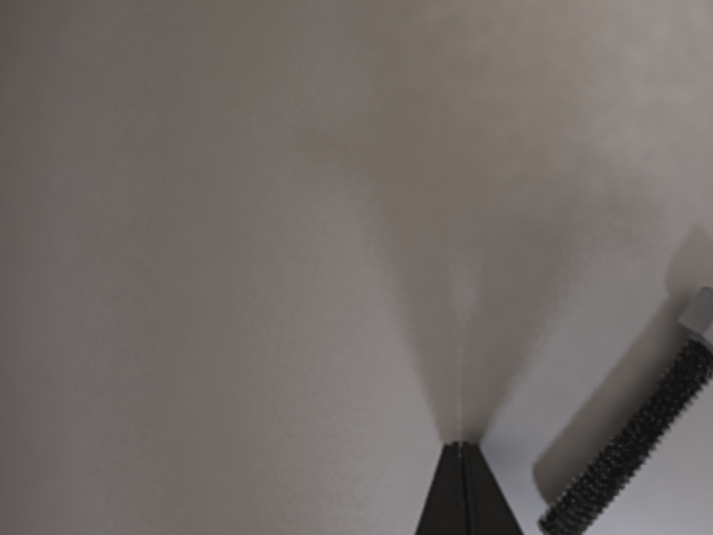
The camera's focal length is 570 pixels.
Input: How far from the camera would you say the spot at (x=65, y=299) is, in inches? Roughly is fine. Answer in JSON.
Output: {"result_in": 8}
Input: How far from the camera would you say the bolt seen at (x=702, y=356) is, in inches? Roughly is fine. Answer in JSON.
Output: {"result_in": 5}
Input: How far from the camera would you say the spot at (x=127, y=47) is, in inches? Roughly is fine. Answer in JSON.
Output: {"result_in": 8}
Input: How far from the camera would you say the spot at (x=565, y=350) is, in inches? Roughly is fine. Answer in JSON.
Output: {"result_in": 5}
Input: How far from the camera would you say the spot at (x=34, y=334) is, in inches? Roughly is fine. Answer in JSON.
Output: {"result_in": 8}
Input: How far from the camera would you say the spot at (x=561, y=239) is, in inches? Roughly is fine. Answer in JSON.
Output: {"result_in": 6}
